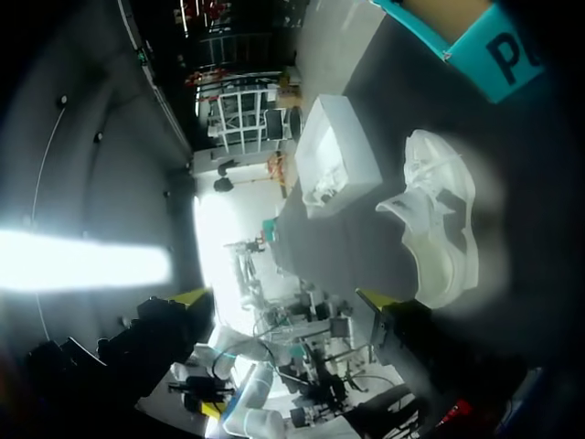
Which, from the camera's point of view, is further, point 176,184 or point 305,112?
point 176,184

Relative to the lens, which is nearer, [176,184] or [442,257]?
[442,257]

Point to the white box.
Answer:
(338, 155)

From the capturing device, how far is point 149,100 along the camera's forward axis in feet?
7.46

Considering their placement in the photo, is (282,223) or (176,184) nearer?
(282,223)

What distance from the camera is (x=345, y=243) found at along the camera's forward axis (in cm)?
70.1

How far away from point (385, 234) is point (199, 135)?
18.672ft

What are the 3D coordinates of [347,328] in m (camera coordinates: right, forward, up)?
(0.658, 1.786, -1.153)

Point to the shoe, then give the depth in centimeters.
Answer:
[439, 224], 19.5 centimeters

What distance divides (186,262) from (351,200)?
15.927 feet

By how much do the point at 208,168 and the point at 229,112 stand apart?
1.74 metres

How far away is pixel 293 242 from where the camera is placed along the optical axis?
1.69m

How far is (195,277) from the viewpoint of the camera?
14.465 ft

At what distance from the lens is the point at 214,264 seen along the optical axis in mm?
4524

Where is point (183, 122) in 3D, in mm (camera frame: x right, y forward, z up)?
(-2596, 3878, 2504)

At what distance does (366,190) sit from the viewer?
19.25 inches

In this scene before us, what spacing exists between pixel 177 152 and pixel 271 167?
2543 mm

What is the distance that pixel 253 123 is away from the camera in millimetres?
4011

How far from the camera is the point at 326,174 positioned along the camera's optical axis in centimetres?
54.6
